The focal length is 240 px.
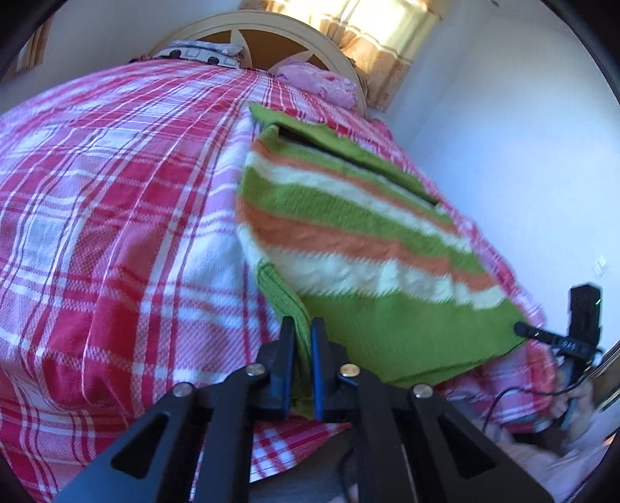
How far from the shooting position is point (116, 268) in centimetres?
11.3

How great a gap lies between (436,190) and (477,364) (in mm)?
699

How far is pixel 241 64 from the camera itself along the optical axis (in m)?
1.24

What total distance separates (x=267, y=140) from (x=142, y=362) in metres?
0.28

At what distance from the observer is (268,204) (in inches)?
7.81

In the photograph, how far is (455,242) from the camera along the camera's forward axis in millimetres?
354

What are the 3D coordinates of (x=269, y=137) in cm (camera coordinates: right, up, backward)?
(-4.4, 16.7, -27.9)

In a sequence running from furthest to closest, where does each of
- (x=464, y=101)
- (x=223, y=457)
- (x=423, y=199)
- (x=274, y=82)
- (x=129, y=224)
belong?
(x=464, y=101), (x=274, y=82), (x=423, y=199), (x=129, y=224), (x=223, y=457)

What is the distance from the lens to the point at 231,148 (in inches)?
10.60

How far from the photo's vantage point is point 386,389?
0.07 metres

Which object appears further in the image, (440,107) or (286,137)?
(440,107)

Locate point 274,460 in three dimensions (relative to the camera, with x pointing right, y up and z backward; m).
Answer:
(-0.017, -0.121, -0.109)

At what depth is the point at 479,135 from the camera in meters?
1.28

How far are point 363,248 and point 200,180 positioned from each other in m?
0.17

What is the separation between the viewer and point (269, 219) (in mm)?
188

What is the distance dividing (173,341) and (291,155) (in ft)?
0.85

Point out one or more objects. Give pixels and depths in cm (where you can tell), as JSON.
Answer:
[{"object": "patterned pillow", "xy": [202, 52]}, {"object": "red plaid bed", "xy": [116, 193], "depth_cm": 14.2}, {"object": "knitted sweater", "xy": [348, 240], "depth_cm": 21.8}, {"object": "pink pillow", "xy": [321, 83], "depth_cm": 119.0}]

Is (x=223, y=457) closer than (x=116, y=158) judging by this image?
Yes
